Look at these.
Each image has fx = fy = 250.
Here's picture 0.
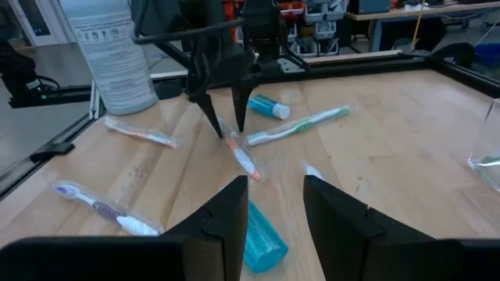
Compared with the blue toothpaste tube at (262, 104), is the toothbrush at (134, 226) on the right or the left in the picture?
Left
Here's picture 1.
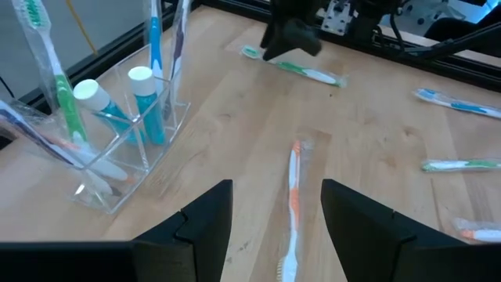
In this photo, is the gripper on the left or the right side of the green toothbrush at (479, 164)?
Left
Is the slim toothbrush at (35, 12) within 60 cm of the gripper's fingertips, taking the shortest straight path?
Yes
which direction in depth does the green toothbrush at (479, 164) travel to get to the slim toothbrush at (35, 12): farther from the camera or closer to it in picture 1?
Closer
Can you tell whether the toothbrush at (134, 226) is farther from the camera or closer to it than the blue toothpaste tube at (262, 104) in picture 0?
Closer
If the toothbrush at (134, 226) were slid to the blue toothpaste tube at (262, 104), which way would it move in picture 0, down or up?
Up
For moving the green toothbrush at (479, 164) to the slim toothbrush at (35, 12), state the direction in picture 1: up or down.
Up
